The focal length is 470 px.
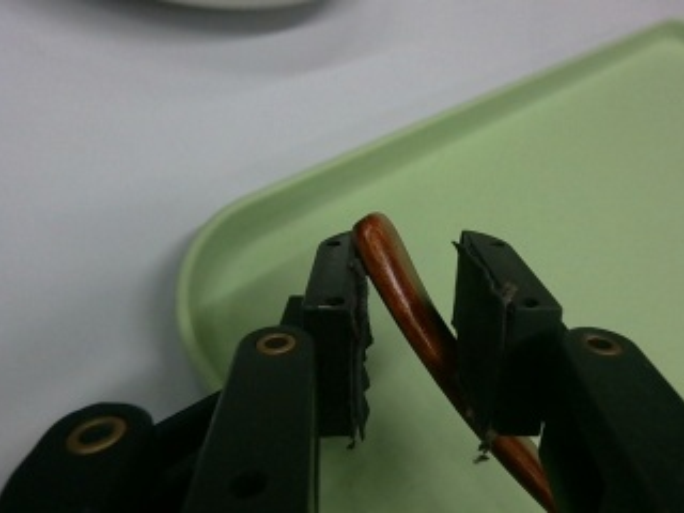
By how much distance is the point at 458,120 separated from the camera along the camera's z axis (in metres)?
0.179

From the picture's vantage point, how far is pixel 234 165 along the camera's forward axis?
15.3 centimetres

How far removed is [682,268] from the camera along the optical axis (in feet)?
0.605

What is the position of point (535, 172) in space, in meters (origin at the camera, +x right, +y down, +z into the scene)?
(0.080, -0.035, 0.188)

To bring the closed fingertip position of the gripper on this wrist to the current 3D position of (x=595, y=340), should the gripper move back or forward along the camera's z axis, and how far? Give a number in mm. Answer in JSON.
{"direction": "back", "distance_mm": 42}

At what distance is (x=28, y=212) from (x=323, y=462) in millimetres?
101

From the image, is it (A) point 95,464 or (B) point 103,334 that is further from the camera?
(B) point 103,334

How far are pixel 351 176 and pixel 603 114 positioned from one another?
0.157 metres

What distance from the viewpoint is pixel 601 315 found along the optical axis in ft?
0.519

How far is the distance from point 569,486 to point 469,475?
57mm

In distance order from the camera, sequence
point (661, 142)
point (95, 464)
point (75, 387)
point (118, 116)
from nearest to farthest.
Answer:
point (95, 464)
point (75, 387)
point (118, 116)
point (661, 142)

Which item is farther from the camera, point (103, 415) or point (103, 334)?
point (103, 334)

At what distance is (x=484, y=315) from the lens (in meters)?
0.081

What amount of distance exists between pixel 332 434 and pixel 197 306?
0.052m

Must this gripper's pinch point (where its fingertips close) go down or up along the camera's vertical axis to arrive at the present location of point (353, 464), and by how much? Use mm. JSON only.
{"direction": "down", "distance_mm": 42}

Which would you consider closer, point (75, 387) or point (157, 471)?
point (157, 471)

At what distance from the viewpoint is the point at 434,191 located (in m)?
0.166

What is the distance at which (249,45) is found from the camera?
0.185 m

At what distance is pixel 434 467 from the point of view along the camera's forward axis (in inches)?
4.55

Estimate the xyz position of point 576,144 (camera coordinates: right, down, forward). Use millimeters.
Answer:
(108, -52, 207)

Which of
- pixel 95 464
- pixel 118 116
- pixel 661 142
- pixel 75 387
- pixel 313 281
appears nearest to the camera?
pixel 95 464

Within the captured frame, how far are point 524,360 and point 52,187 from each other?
13.0 cm

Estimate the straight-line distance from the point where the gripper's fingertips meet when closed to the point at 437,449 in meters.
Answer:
0.044

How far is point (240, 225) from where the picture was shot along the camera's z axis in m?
0.128

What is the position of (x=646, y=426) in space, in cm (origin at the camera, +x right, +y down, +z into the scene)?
(3.6, 2.0, 5.3)

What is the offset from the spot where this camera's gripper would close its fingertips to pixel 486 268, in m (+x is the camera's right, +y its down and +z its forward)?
(0.011, -0.005, -0.028)

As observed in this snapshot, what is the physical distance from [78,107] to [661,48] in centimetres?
33.6
